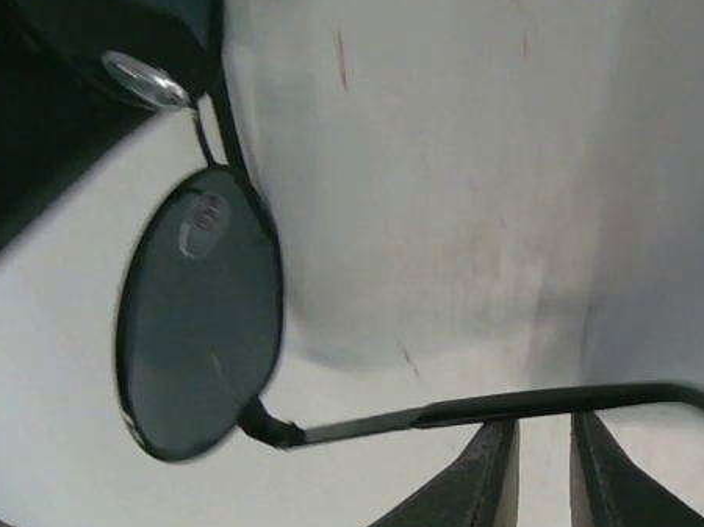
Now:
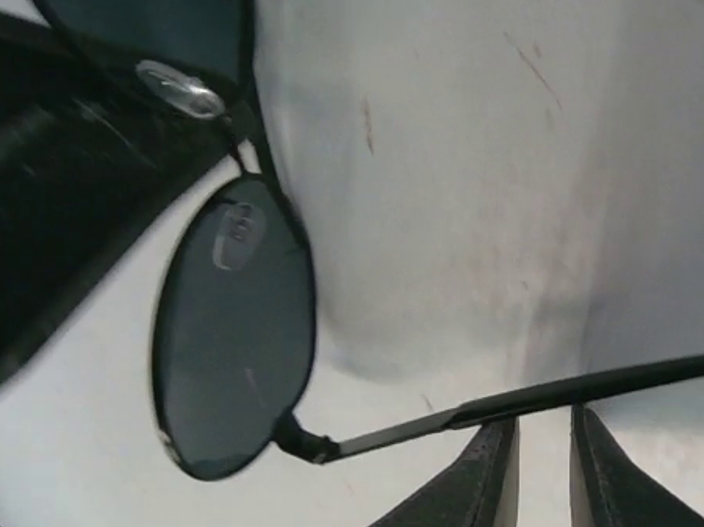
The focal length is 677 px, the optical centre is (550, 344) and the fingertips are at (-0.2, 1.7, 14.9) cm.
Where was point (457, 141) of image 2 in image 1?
[437, 123]
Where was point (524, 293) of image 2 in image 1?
[508, 284]
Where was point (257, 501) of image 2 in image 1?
[222, 488]
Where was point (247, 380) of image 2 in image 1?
[213, 367]
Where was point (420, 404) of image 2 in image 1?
[391, 397]
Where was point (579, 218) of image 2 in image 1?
[572, 207]
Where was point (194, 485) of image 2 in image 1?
[158, 466]
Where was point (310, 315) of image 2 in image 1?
[277, 305]
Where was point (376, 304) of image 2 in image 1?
[346, 291]
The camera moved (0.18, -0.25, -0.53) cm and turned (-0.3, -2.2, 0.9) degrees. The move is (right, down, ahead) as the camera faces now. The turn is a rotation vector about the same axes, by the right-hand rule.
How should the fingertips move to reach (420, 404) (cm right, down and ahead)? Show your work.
Match in image 1: (391, 397)
Lens distortion: small
Corrected for the turn = (391, 397) rotated by (0.3, 2.2, -0.9) degrees = (419, 395)
Shift in y = 395 - 404 = -9 px, too small to triangulate
Depth ≈ 17.1 cm
Right of the camera = (x - centre x) * depth / focal length = (420 - 550) * 17.1 / 677 = -3.3 cm
Down from the camera = (y - centre y) * depth / focal length = (404 - 344) * 17.1 / 677 = 1.5 cm
From the fingertips = (right, down, depth) - fingertips = (-3.3, 1.5, 17.1) - (-0.2, 1.7, 14.9) = (-3.1, -0.2, 2.2) cm
Between the fingers? maybe
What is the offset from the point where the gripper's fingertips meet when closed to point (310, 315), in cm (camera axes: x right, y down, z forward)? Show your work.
Match in image 1: (277, 305)
Lens distortion: small
Corrected for the turn = (277, 305) rotated by (0.3, 2.2, -0.9) degrees = (306, 306)
Shift in y = 306 - 315 = -9 px, too small to triangulate
Depth ≈ 16.6 cm
Right of the camera = (x - centre x) * depth / focal length = (310 - 550) * 16.6 / 677 = -5.9 cm
Down from the camera = (y - centre y) * depth / focal length = (315 - 344) * 16.6 / 677 = -0.7 cm
From the fingertips = (right, down, depth) - fingertips = (-5.9, -0.7, 16.6) - (-0.2, 1.7, 14.9) = (-5.7, -2.4, 1.7) cm
Between the fingers? no
